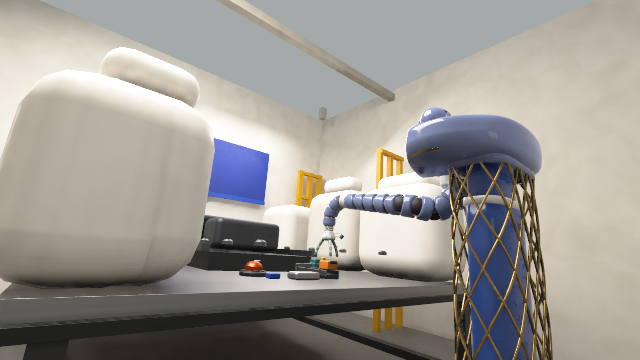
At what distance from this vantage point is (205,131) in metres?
1.159

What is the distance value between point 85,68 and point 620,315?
270.95 inches

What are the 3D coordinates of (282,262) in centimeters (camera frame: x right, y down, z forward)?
(-28.4, 62.4, 225.5)

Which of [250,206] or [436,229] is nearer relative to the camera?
[436,229]

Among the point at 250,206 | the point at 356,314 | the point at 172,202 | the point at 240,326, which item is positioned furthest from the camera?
the point at 250,206

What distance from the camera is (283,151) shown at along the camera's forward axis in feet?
20.330

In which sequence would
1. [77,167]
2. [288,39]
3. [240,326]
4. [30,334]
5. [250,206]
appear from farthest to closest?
[250,206], [288,39], [240,326], [77,167], [30,334]

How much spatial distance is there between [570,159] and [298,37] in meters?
3.628

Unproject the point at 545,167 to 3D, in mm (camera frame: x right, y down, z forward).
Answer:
(2624, -145, 3468)

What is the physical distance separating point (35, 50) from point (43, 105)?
175.89 inches

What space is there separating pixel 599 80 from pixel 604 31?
1.881 ft

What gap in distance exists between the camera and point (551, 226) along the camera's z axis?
3313 millimetres

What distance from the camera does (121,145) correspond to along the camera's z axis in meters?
0.916

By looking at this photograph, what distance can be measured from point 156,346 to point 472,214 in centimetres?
315.0

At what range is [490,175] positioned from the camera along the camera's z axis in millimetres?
1008

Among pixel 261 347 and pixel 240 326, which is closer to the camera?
pixel 261 347

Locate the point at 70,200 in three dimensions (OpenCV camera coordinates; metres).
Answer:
(-0.686, 0.056, 0.820)

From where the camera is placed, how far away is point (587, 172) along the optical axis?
3.171m

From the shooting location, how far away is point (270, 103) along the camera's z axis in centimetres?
615.5

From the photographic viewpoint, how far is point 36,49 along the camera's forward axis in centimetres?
388.8

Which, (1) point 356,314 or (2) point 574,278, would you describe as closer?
(2) point 574,278

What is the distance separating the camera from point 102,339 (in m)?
2.963

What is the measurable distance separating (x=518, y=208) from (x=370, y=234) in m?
1.405
